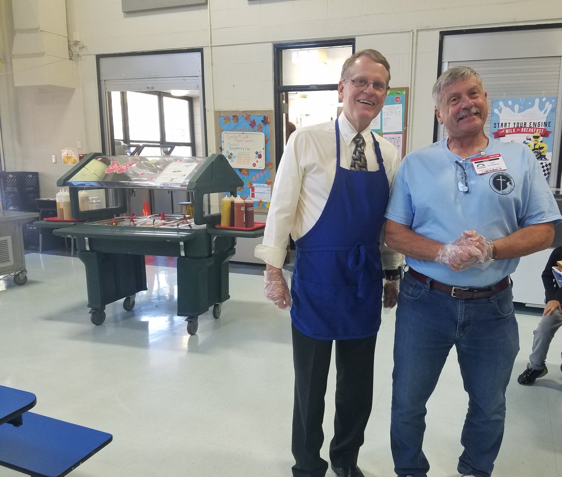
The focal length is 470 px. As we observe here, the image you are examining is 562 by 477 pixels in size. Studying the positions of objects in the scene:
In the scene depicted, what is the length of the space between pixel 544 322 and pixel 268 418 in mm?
1697

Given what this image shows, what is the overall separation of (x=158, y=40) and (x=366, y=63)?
4.84 m

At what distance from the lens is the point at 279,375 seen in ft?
9.69

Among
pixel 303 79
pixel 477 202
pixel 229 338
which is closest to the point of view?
pixel 477 202

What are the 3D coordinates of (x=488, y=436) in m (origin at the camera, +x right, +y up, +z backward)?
(0.77, -0.74, -1.74)

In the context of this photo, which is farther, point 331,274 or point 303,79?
point 303,79

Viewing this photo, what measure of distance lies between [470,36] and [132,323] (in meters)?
4.19

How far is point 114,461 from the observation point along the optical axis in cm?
212

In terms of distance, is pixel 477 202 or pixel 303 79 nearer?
pixel 477 202

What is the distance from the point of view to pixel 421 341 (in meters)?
1.68

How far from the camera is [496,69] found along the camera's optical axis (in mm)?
4590

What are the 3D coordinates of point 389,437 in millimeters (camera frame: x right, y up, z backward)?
(534, -981, -2297)

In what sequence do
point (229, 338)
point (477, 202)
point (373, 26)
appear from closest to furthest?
1. point (477, 202)
2. point (229, 338)
3. point (373, 26)

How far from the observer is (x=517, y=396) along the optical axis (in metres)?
2.68

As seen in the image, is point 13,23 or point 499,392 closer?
point 499,392

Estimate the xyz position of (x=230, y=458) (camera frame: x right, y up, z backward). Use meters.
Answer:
(-0.23, -1.00, -2.14)

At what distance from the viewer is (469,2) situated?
14.9 ft

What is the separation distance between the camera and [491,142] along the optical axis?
5.27 ft

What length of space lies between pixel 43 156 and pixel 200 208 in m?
4.42

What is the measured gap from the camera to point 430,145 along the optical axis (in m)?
1.71

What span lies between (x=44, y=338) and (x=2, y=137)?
4.55 metres

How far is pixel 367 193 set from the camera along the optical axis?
172cm

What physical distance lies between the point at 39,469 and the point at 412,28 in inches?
191
